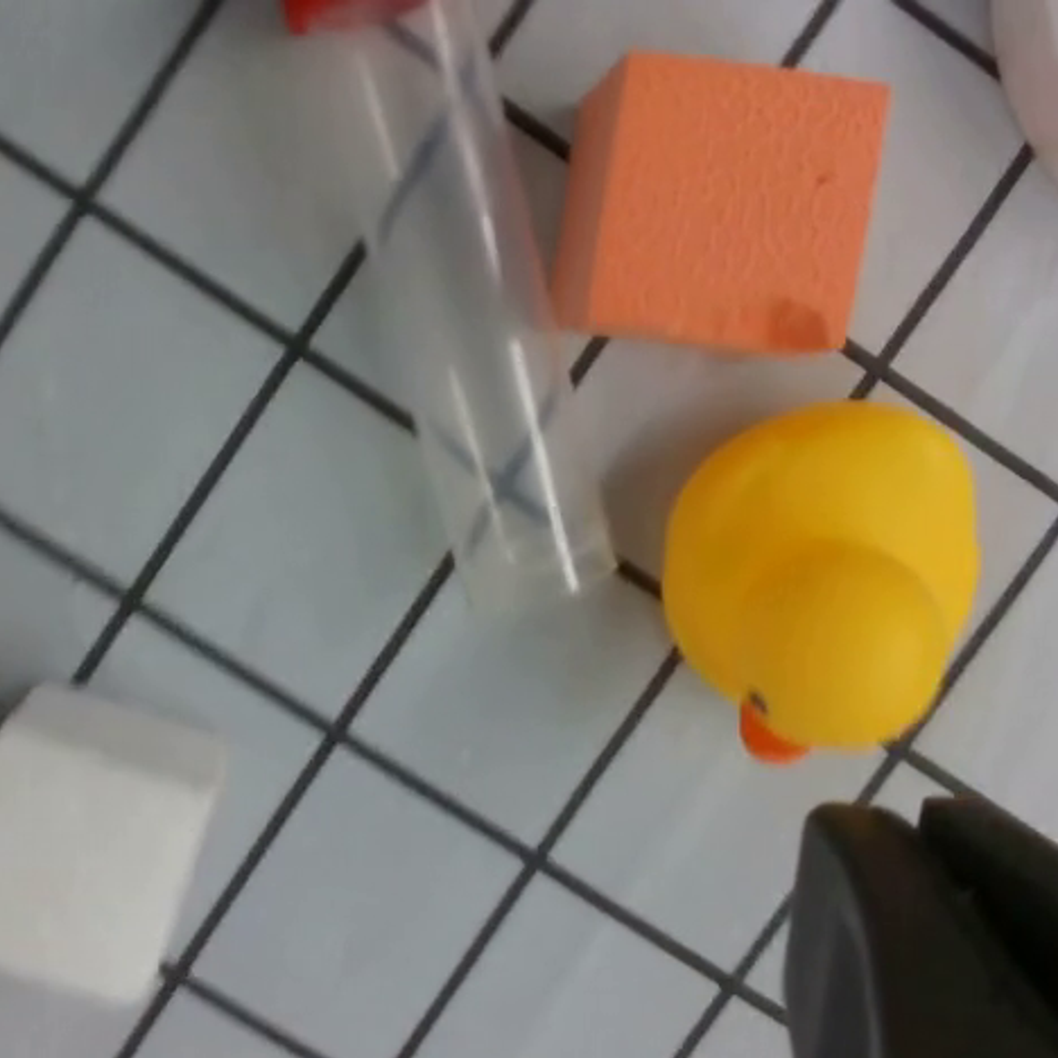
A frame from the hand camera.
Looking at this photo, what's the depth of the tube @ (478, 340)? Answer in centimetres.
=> around 22.1 cm
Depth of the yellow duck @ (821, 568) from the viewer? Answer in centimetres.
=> around 18.1 cm
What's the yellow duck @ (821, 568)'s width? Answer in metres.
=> around 0.046 m
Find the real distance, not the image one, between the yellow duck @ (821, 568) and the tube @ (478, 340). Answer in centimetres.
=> around 6.8 cm
